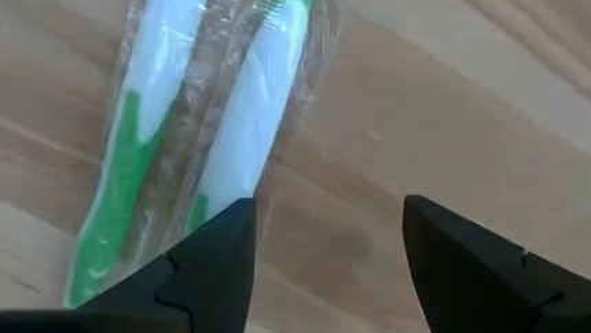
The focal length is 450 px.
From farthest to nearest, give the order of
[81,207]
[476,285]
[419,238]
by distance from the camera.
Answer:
[81,207] → [419,238] → [476,285]

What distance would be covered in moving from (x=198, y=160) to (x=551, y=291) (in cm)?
8.2

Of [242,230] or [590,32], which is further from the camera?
[590,32]

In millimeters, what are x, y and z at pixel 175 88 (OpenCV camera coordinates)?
(-29, -19, 107)

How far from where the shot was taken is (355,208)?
0.121 metres

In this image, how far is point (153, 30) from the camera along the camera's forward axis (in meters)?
0.100

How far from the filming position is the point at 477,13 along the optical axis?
10.8 cm

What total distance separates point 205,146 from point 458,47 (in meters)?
0.069

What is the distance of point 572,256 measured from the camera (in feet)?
0.422

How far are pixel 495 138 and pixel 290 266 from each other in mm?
65

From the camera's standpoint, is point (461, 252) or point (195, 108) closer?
point (461, 252)

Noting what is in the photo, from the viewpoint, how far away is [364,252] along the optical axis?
125 mm

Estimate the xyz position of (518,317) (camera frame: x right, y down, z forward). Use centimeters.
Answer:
(3.1, 2.1, 6.3)

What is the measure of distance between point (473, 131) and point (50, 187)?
0.112 m

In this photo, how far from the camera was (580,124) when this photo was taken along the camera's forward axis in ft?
0.386

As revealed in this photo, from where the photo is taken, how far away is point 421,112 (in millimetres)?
115

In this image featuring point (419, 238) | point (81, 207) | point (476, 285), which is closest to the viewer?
point (476, 285)

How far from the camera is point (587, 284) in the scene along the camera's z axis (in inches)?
2.56

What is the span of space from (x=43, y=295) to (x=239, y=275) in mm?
71

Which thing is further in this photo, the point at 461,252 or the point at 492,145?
the point at 492,145

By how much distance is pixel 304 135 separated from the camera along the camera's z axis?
0.377ft

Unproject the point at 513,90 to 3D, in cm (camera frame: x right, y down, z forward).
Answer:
(5.6, -2.0, 11.4)

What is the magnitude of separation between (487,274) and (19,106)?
4.37 inches
